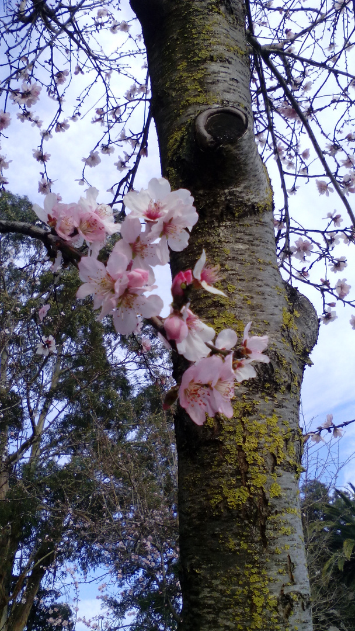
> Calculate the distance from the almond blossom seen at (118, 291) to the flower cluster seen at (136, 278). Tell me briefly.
I'd say 1.3 cm.
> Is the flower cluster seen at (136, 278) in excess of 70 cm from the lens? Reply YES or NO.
NO
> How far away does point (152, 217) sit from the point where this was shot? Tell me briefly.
It's roughly 31.5 cm from the lens.
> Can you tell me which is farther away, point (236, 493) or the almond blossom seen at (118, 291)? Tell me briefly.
My answer is point (236, 493).
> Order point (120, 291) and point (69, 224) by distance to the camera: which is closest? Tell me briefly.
Point (120, 291), by the look of it.
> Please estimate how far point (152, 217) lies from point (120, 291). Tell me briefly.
I'd say 5.4 cm.
